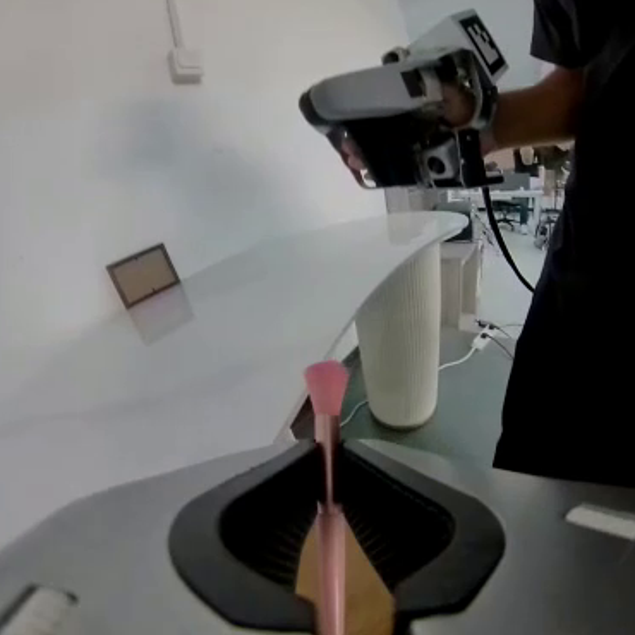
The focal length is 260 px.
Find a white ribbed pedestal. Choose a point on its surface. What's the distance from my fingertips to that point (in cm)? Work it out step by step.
Where the fingertips would meet: at (346, 433), depth ≈ 11.0 cm
White ribbed pedestal: at (399, 320), depth ≈ 67.6 cm
Ahead = object depth - fingertip depth = 67.6 - 11.0 = 56.6 cm
Right of the fingertips ≈ 18.0 cm
Down from the fingertips ≈ -3.8 cm
Distance = sqrt(ahead^2 + right^2 + down^2) = sqrt(56.6^2 + 18.0^2 + (-3.8)^2) = 59.5 cm
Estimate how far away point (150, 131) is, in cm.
51.0
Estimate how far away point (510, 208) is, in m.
3.288
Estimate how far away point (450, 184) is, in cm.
20.2
